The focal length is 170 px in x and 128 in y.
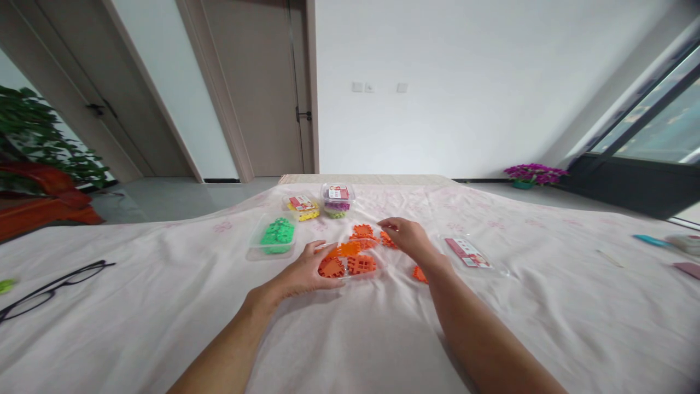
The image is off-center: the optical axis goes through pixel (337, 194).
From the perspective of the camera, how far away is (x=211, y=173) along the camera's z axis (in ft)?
6.324

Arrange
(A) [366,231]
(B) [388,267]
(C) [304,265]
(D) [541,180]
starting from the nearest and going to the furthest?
1. (C) [304,265]
2. (B) [388,267]
3. (A) [366,231]
4. (D) [541,180]

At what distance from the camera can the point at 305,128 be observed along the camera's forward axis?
73.70 inches

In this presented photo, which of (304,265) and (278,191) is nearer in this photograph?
(304,265)

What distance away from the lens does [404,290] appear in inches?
13.37

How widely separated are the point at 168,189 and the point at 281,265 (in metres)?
2.428

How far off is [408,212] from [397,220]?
0.997 ft

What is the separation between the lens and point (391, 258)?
42.3 centimetres

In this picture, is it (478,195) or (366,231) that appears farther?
(478,195)

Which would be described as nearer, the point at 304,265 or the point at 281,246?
the point at 304,265

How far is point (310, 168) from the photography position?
2271 millimetres

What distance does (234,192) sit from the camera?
6.397ft

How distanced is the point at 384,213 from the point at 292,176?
1.982 ft

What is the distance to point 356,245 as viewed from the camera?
1.376 feet

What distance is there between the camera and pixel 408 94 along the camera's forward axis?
1.532 m

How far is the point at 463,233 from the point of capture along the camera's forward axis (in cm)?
53.2

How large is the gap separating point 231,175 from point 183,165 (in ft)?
1.961

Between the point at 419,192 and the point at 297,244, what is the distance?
0.646m

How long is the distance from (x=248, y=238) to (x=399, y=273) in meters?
0.405

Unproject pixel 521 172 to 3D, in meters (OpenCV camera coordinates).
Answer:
(2.187, -0.354, 2.033)

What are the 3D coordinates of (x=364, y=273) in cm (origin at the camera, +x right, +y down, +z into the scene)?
(5.4, 22.0, 36.1)

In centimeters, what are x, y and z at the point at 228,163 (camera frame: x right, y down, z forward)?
(-121.8, -45.7, 188.8)

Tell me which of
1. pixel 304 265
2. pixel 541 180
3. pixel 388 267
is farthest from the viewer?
pixel 541 180
